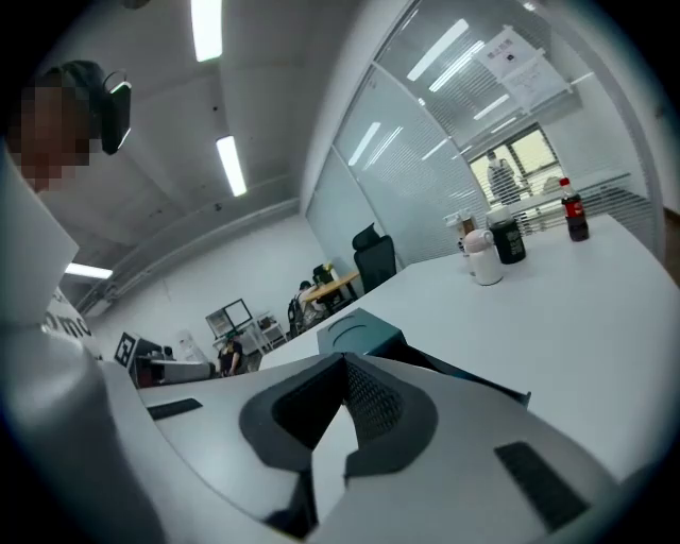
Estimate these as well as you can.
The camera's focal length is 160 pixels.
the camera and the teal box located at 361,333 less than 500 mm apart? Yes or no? Yes
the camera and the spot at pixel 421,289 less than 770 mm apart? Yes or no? Yes
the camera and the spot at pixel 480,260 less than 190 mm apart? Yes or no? No
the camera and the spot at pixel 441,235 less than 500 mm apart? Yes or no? No
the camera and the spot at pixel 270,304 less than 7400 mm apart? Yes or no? Yes
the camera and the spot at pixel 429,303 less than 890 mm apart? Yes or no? Yes
